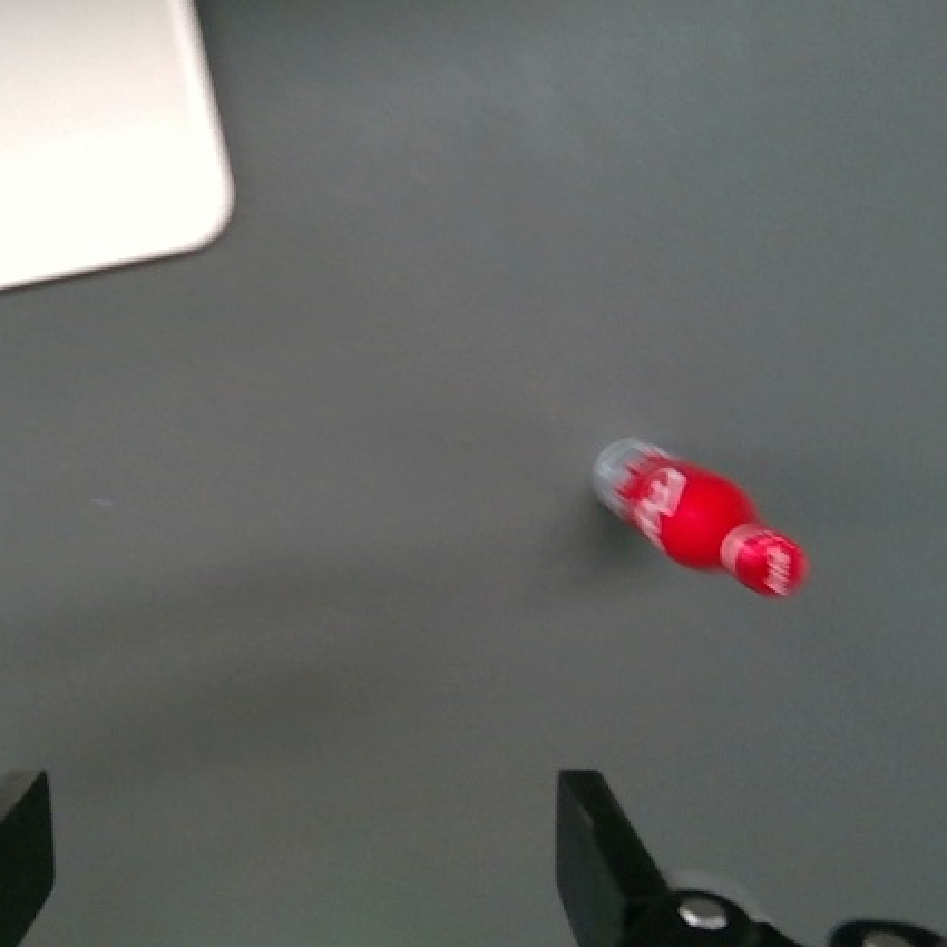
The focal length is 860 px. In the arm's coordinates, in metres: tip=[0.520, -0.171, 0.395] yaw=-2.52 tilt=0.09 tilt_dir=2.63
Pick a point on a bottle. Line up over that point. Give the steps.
Bottle: pixel (678, 502)
Spot straight below the gripper: (312, 448)
Offset right in the image ≈ 0.191 m
Offset up in the image ≈ -0.018 m
Image right, in the arm's axes = (cos(yaw), sin(yaw)) = (cos(-2.52), sin(-2.52)) = (-0.813, -0.582)
Image up, in the arm's axes = (-sin(yaw), cos(yaw)) = (0.582, -0.813)
Move = offset right · image right + offset up · image up = 0.191 · (-0.813, -0.582) + (-0.018) · (0.582, -0.813) = (-0.166, -0.097) m
Goal = tip + move = (0.520, -0.171) + (-0.166, -0.097) = (0.354, -0.268) m
Distance to move = √((-0.166)² + (-0.097)²) = 0.192 m
Already lined up (within 0.02 m)? 0.192 ≥ 0.02, so no
